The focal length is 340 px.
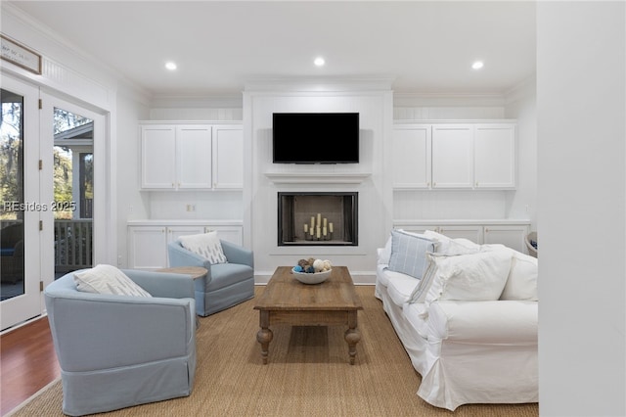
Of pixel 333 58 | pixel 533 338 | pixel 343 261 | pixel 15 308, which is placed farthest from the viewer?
pixel 343 261

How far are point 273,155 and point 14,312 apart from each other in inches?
123

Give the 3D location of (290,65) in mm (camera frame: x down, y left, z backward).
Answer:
(-1744, 268, -4195)

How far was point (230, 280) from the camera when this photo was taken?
3.66 meters

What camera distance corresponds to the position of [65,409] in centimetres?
185

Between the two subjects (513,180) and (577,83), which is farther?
(513,180)

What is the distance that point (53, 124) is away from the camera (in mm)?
3545

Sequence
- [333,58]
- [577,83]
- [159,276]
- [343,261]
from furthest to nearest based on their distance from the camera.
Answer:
1. [343,261]
2. [333,58]
3. [159,276]
4. [577,83]

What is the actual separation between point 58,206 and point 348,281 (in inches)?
123

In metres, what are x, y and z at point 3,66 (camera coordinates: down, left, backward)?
(-1.20, 2.60, -2.90)

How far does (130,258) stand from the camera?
4824mm

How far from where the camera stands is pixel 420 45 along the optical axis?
3.69 m

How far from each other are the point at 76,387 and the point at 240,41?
3253 mm

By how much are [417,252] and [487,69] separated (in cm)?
278

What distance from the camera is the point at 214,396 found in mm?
2031

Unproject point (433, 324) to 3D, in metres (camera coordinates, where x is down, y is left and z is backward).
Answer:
(0.66, -0.69, -1.96)

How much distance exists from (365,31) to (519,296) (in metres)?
2.71

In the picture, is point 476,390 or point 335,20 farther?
point 335,20

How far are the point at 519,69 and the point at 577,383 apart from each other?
480cm

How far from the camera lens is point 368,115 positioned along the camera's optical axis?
4699 millimetres

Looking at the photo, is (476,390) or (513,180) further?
(513,180)

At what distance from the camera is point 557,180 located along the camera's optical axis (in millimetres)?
629

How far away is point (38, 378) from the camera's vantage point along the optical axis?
2.28m
